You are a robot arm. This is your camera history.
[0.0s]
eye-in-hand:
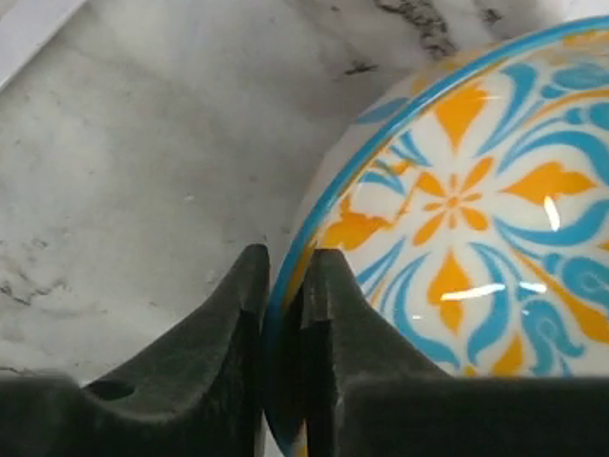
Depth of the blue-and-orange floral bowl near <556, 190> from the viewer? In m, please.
0.18m

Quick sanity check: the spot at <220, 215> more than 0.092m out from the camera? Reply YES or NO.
YES

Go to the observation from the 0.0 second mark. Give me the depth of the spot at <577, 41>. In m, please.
0.14m

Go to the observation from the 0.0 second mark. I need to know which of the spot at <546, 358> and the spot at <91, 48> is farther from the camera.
the spot at <546, 358>

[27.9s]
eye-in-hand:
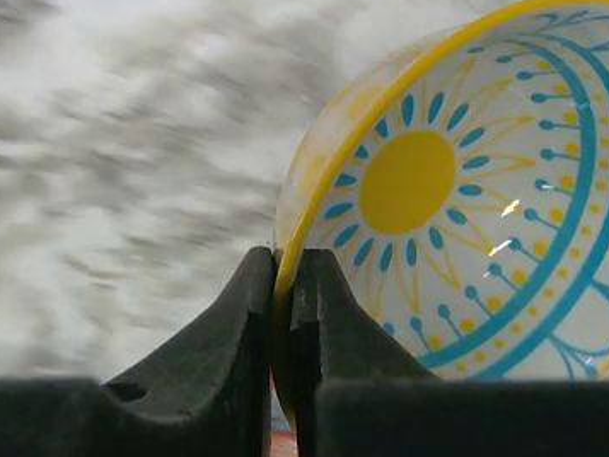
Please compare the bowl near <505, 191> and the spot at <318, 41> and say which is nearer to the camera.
the bowl near <505, 191>

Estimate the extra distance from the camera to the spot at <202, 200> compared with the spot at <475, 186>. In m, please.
0.15m

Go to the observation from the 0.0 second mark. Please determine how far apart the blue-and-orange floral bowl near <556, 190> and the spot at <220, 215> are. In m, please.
0.09m

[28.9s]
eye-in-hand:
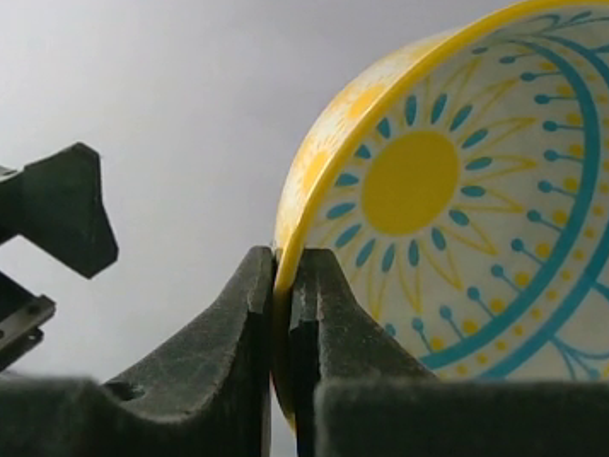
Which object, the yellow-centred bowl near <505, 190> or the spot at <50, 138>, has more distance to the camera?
the spot at <50, 138>

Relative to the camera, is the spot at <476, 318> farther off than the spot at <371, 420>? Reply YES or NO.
YES

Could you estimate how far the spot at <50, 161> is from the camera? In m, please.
0.30m

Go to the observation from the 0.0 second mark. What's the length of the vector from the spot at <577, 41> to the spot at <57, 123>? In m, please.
0.12m

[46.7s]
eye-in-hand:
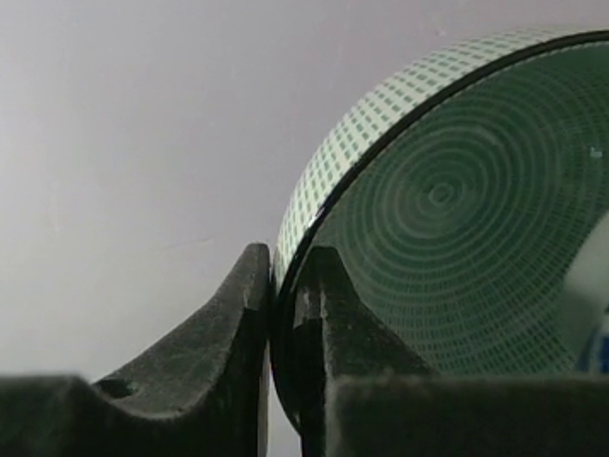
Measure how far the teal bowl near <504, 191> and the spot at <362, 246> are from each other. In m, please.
0.03m

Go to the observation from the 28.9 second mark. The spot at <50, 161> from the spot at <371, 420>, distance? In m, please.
0.29m

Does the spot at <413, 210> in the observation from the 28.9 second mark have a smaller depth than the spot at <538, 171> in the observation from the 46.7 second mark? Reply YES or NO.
NO

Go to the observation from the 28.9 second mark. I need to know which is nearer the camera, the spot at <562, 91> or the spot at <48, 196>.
the spot at <562, 91>

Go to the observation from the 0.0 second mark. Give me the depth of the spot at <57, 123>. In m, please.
0.16m

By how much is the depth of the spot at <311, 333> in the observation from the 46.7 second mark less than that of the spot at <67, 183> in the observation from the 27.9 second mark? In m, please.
0.26m

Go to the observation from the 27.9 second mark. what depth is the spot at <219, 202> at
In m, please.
0.33m

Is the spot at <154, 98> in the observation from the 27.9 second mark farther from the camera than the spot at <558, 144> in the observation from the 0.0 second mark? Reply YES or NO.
YES

